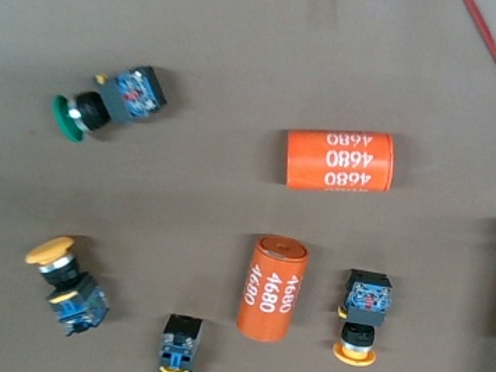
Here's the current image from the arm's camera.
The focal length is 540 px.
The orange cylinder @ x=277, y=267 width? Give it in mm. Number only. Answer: 43
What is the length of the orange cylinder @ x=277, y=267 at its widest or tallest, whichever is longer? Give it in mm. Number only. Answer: 87
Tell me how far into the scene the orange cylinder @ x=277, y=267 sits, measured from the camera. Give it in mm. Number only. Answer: 435
